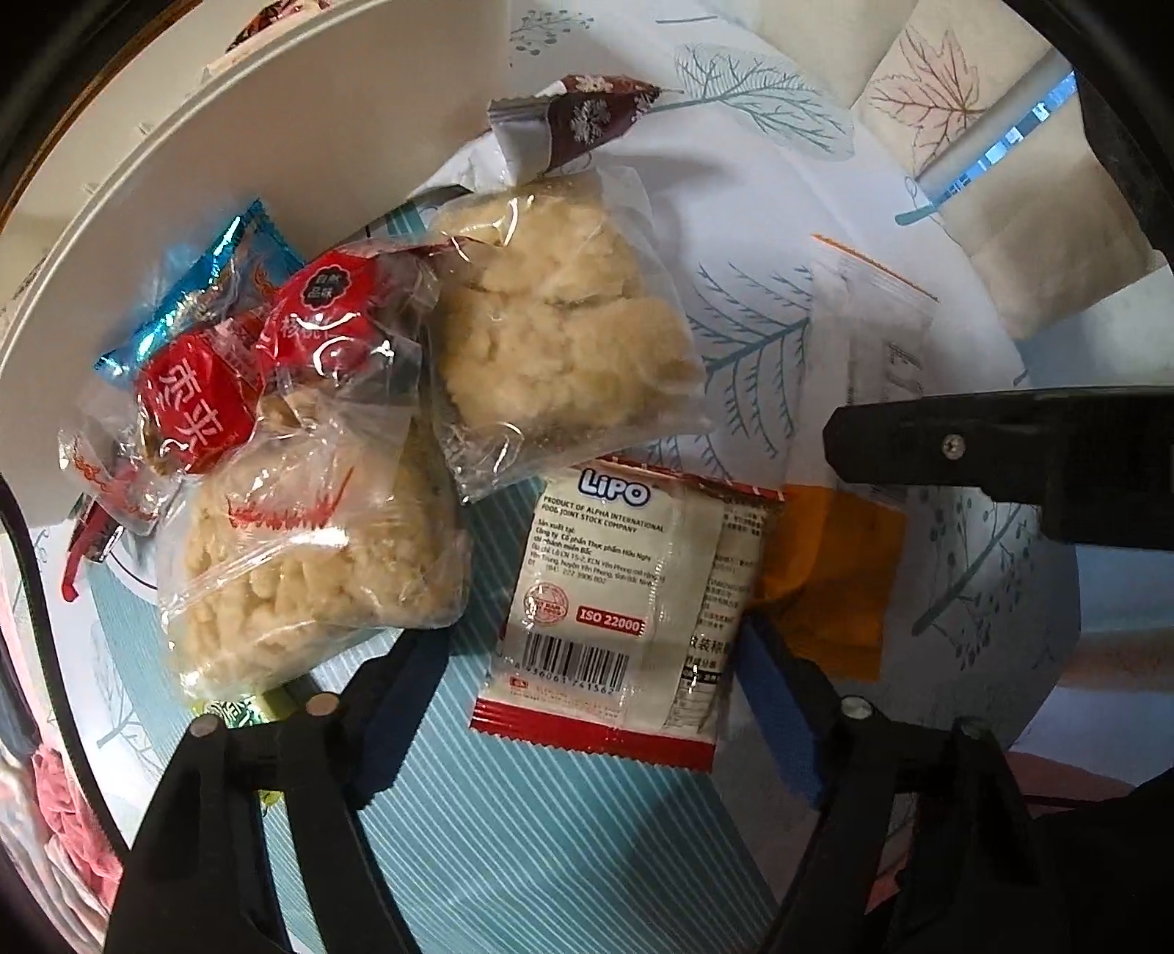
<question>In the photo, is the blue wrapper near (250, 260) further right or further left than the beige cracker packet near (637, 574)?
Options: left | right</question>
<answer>left</answer>
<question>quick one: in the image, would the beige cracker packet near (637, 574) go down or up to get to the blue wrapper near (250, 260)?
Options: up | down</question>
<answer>up</answer>
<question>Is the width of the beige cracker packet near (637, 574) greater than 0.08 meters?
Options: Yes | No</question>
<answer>No</answer>
